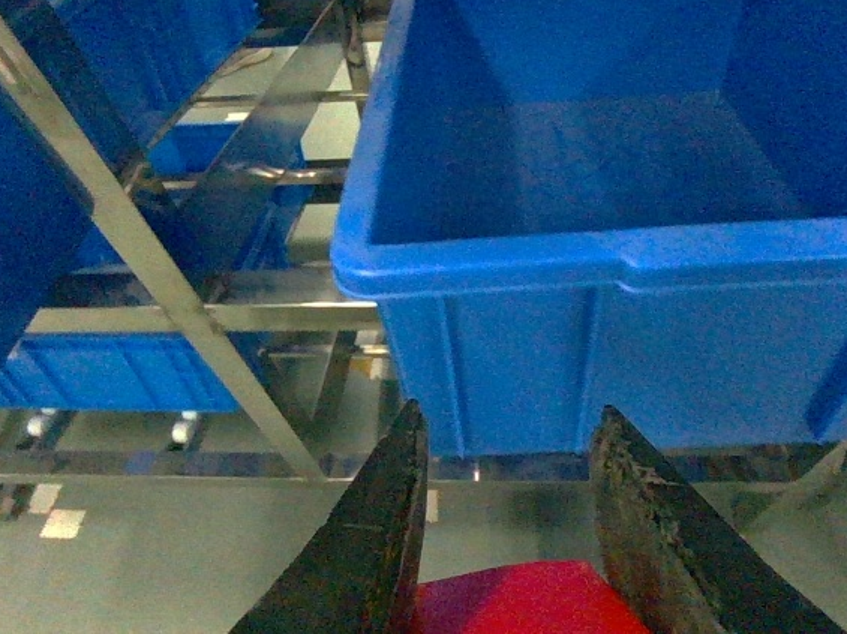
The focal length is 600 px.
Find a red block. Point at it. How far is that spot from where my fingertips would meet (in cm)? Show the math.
Where the fingertips would meet: at (503, 425), depth ≈ 10.1 cm
Red block: at (523, 600), depth ≈ 8.4 cm
Forward = object depth − fingertip depth = 8.4 − 10.1 = -1.7 cm
Right of the fingertips ≈ 0.1 cm
Down from the fingertips ≈ 2.1 cm
Total distance = √(forward² + right² + down²) = √((-1.7)² + 0.1² + 2.1²) = 2.7 cm
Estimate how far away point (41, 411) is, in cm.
90.6
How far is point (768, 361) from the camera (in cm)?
28.8
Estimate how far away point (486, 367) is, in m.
0.287
